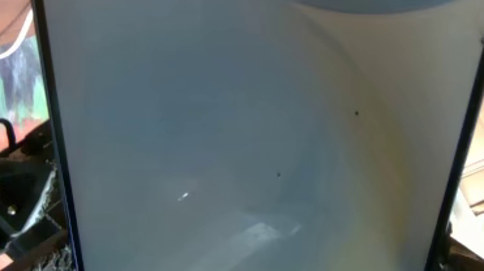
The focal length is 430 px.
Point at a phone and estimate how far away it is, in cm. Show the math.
Position in the image: (269, 3)
Edges: (50, 101), (479, 101)
Size in pixels = 479 − 50 = 429 px
True size ≈ 7.5 cm
Distance from the camera = focal length × true size / size in pixels = 430 × 7.5 / 429 = 7.5 cm
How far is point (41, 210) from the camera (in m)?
0.345
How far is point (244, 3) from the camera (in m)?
0.069
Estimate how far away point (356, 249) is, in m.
0.086
